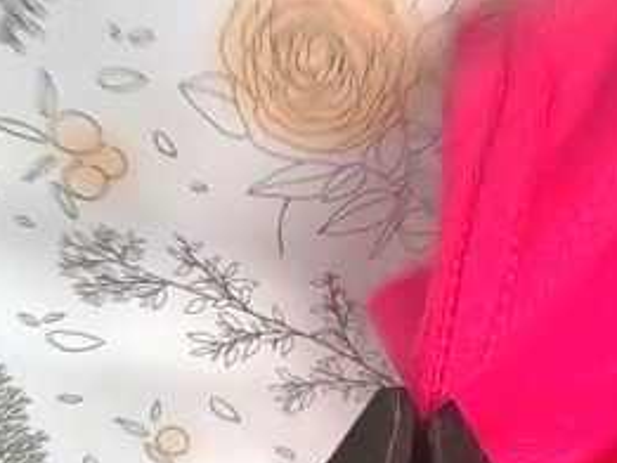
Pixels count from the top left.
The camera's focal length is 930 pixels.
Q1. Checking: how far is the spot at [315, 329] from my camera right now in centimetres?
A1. 20.8

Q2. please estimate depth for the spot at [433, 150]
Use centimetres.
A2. 19.7

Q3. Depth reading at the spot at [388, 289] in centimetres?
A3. 20.5

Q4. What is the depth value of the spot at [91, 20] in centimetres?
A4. 18.8

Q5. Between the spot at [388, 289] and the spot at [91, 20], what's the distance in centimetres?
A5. 8.1

